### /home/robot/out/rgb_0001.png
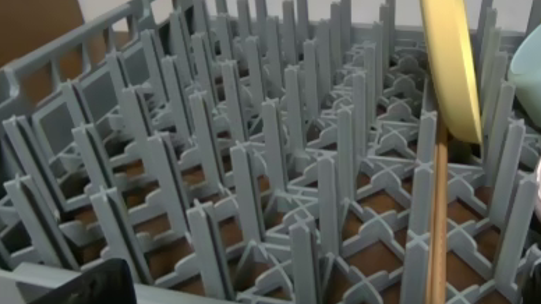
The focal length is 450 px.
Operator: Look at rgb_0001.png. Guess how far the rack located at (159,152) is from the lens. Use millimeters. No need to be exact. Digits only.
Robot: 288
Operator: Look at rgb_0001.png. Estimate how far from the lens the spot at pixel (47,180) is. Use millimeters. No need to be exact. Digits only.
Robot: 353
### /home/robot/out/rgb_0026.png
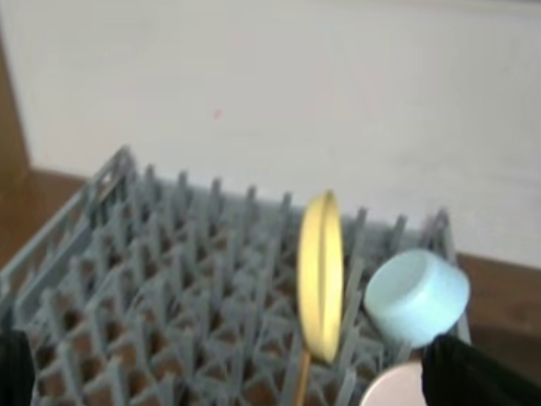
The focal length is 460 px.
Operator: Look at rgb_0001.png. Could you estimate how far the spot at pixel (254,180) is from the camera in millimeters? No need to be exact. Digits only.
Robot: 285
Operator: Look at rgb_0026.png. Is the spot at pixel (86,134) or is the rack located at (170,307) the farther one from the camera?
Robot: spot at pixel (86,134)
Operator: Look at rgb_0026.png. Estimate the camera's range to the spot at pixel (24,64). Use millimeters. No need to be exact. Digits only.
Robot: 685
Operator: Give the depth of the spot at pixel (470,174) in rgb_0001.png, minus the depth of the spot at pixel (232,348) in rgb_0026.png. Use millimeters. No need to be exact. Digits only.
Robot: -190
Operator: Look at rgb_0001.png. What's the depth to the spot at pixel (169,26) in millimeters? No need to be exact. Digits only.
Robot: 556
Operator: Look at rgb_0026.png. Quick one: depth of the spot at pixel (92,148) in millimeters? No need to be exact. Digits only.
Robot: 753
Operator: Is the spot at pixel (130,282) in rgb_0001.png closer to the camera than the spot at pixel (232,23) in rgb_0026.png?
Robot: Yes.
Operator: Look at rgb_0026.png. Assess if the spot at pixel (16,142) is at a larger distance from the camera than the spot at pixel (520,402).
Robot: Yes.
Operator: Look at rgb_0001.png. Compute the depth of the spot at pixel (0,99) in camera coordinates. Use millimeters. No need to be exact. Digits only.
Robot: 367
